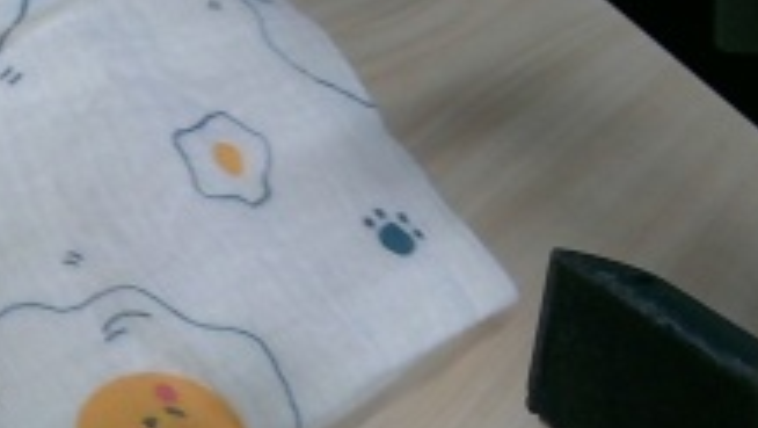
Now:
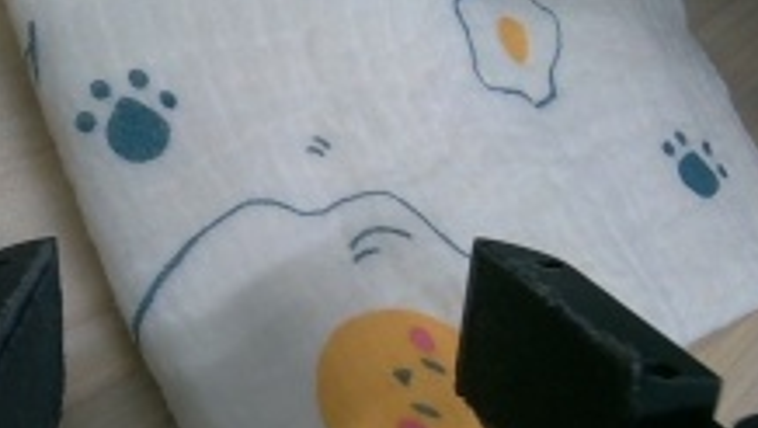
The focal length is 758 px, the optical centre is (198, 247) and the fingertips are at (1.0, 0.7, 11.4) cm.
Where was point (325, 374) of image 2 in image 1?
[83, 426]
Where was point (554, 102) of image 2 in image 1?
[268, 200]
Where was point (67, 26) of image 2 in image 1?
out of view
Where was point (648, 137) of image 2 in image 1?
[351, 216]
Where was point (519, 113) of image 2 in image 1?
[235, 212]
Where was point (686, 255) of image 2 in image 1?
[388, 301]
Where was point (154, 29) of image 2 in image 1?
out of view
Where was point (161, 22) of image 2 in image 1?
out of view
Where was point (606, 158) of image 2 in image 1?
[314, 236]
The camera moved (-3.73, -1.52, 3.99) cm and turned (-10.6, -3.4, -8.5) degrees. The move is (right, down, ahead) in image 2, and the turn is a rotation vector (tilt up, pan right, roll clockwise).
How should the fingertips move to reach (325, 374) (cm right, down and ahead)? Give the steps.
Same point in image 1: (83, 426)
Lens distortion: small
Corrected for the turn = (83, 426) rotated by (10.6, 3.4, 8.5) degrees = (117, 267)
Shift in x = 117 − 325 = -208 px
Pixels from centre = 117 − 198 = -81 px
Depth = (focal length × move right − pixels from centre × move ahead) / shift = (758 × (-3.73) − (-81) × 3.99) / (-208) = (-2827.34 − (-323.19)) / (-208) = -2504.15 / (-208) = 12.0 cm
Right of the camera = (x − centre x) × depth / focal length = (325 − 198) × 12.0 / 758 = 2.0 cm
Down from the camera = (y − centre y) × depth / focal length = (374 − 247) × 12.0 / 758 = 2.0 cm
From the fingertips = (right, down, depth) − fingertips = (2.0, 2.0, 12.0) − (1.0, 0.7, 11.4) = (1.0, 1.3, 0.6) cm
Between the fingers? maybe
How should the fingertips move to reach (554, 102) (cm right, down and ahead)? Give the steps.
Same point in image 1: (268, 200)
Lens distortion: small
Corrected for the turn = (268, 200) rotated by (10.6, 3.4, 8.5) degrees = (333, 70)
Shift in x = 333 − 554 = -221 px
Pixels from centre = 333 − 198 = 135 px
Depth = (focal length × move right − pixels from centre × move ahead) / shift = (758 × (-3.73) − 135 × 3.99) / (-221) = (-2827.34 − 538.65) / (-221) = -3365.99 / (-221) = 15.2 cm
Right of the camera = (x − centre x) × depth / focal length = (554 − 198) × 15.2 / 758 = 7.1 cm
Down from the camera = (y − centre y) × depth / focal length = (102 − 247) × 15.2 / 758 = -2.9 cm
From the fingertips = (right, down, depth) − fingertips = (7.1, -2.9, 15.2) − (1.0, 0.7, 11.4) = (6.1, -3.6, 3.8) cm
Between the fingers? no
